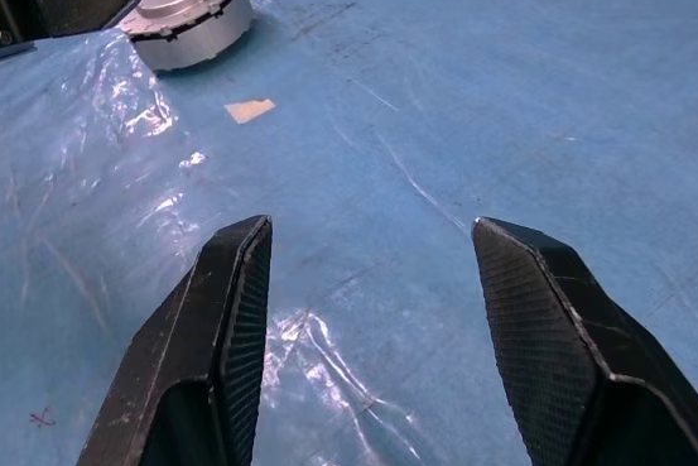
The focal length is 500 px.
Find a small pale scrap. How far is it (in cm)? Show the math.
Pixel: (250, 111)
Edges: (231, 114), (275, 106)
Apparent span = √((275 − 231)² + (114 − 106)²) = 45 px
Physical span ≈ 2.7 cm
Distance = focal length × physical span / apparent span = 500 × 2.7 / 45 = 30.0 cm
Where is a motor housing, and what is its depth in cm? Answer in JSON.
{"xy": [186, 15], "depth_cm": 32.8}
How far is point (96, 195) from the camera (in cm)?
27.9
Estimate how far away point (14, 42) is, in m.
0.170
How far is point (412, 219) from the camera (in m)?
0.204
